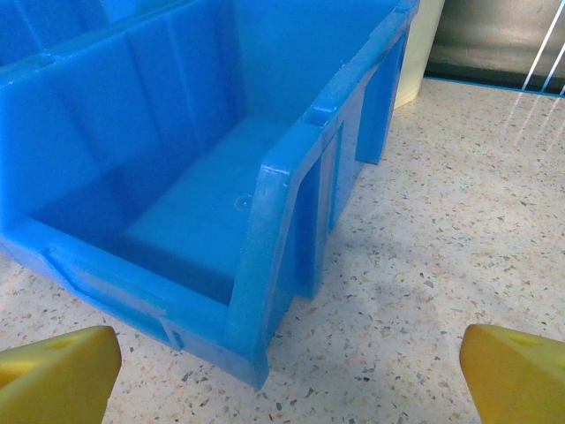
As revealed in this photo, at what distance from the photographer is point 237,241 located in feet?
0.737

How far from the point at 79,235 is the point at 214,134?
14.0 centimetres

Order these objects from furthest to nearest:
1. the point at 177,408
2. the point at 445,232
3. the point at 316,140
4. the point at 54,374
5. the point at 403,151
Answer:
the point at 403,151, the point at 445,232, the point at 177,408, the point at 316,140, the point at 54,374

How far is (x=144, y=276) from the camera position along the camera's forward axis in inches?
5.72

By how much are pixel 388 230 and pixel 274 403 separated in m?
0.129

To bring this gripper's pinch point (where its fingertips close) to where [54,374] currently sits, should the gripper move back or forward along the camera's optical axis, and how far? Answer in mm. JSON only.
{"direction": "back", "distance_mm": 24}

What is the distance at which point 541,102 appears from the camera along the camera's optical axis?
1.111 ft

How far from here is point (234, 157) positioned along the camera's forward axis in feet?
0.945

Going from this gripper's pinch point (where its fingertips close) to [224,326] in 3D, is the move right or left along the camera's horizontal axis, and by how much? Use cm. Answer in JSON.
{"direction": "left", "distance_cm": 2.3}

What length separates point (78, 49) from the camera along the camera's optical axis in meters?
0.178

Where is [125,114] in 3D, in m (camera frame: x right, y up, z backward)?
(-0.097, 0.062, -0.210)

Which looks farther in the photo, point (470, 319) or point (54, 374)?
point (470, 319)

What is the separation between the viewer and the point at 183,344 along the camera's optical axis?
0.482 ft

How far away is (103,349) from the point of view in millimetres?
87

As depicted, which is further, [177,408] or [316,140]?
[177,408]

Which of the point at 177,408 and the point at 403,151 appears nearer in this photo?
the point at 177,408

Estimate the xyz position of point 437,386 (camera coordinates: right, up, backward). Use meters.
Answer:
(0.072, -0.080, -0.161)

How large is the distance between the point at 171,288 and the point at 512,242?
20.7cm

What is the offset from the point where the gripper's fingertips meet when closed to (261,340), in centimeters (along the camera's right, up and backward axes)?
(-0.9, -0.9, -2.8)

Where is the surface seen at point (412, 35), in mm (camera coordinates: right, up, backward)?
(109, 152, -290)

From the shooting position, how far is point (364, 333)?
18.1 cm

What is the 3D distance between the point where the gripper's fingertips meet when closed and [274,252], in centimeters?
2.8

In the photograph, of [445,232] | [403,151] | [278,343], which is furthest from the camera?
[403,151]

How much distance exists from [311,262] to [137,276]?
0.078 meters

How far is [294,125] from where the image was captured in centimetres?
11.8

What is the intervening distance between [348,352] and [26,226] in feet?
0.563

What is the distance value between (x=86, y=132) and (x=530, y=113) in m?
0.373
